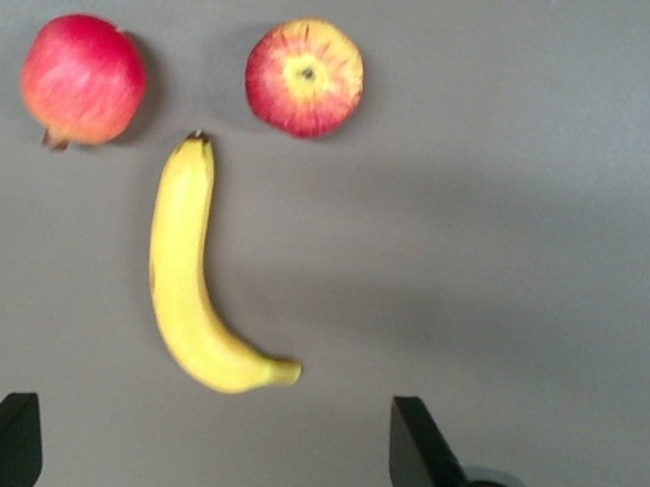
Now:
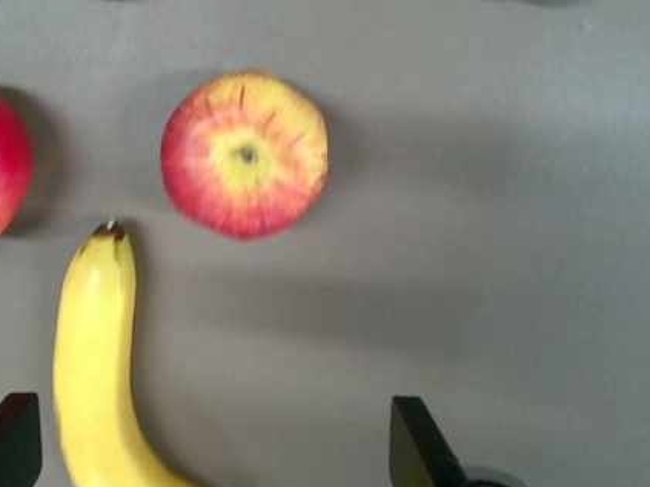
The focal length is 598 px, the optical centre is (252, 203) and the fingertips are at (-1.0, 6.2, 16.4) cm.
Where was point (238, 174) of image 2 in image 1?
[301, 87]
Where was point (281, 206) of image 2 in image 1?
[331, 111]
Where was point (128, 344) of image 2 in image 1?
[205, 224]
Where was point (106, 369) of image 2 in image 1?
[191, 240]
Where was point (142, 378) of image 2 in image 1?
[211, 253]
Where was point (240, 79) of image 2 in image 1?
[305, 21]
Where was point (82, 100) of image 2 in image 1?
[179, 43]
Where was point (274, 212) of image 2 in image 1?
[325, 115]
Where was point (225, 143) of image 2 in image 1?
[293, 65]
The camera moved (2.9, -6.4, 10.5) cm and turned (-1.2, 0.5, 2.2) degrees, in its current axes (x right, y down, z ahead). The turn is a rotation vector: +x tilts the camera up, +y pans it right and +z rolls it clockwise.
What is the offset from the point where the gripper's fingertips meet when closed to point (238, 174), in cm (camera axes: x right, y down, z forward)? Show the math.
Same point in image 1: (301, 87)
Lens distortion: small
Corrected for the turn = (301, 87) rotated by (1.2, -0.5, -2.2) degrees = (291, 72)
Disparity in y = 72 - 174 = -102 px
Pixels from centre = 72 - 203 = -131 px
Depth = (focal length · move down - pixels from centre · move ahead) / disparity = (598 · (-6.4) - (-131) · 10.5) / (-102) = (-3827.2 - (-1375.5)) / (-102) = -2451.7 / (-102) = 24.0 cm
Right of the camera = (x - centre x) · depth / focal length = (238 - 252) · 24.0 / 598 = -0.6 cm
Down from the camera = (y - centre y) · depth / focal length = (174 - 203) · 24.0 / 598 = -1.2 cm
From the fingertips = (right, down, depth) - fingertips = (-0.6, -1.2, 24.0) - (-1.0, 6.2, 16.4) = (0.4, -7.4, 7.6) cm
Between the fingers? no
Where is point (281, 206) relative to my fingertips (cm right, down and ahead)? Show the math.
Same point in image 1: (331, 111)
Lens distortion: small
Corrected for the turn = (331, 111) rotated by (1.2, -0.5, -2.2) degrees = (322, 95)
Disparity in y = 95 - 206 = -111 px
Pixels from centre = 95 - 203 = -108 px
Depth = (focal length · move down - pixels from centre · move ahead) / disparity = (598 · (-6.4) - (-108) · 10.5) / (-111) = (-3827.2 - (-1134)) / (-111) = -2693.2 / (-111) = 24.3 cm
Right of the camera = (x - centre x) · depth / focal length = (281 - 252) · 24.3 / 598 = 1.2 cm
Down from the camera = (y - centre y) · depth / focal length = (206 - 203) · 24.3 / 598 = 0.1 cm
From the fingertips = (right, down, depth) - fingertips = (1.2, 0.1, 24.3) - (-1.0, 6.2, 16.4) = (2.2, -6.1, 7.9) cm
Between the fingers? no
